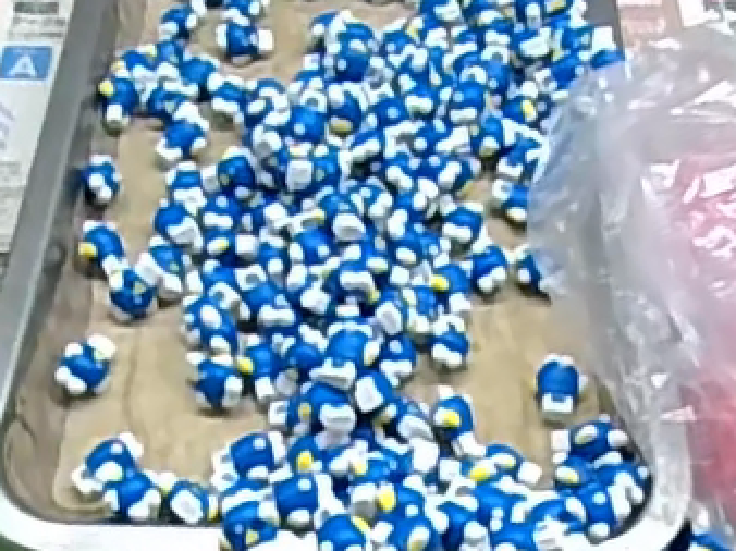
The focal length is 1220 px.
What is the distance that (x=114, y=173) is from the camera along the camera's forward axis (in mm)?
435

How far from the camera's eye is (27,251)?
395 mm

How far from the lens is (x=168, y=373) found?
38.9 cm

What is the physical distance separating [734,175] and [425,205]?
0.383 ft

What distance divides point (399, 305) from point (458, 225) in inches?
1.88

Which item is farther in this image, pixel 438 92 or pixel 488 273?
pixel 438 92

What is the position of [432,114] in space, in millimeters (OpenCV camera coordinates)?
(23, -58, 449)

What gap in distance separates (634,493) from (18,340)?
190 mm

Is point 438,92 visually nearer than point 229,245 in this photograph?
No

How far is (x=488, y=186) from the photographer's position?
0.445 metres

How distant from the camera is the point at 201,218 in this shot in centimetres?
42.0

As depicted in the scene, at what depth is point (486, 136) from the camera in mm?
449

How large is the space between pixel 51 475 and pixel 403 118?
0.585ft

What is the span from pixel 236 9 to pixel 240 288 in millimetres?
146

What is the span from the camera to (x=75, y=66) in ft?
1.506

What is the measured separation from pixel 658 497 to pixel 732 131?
0.104 meters

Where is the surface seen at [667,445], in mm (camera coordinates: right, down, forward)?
(88, 50, 357)

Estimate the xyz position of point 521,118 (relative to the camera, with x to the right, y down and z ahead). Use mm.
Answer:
(57, -58, 460)

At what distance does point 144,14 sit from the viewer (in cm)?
50.4

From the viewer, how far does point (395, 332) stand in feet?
1.259
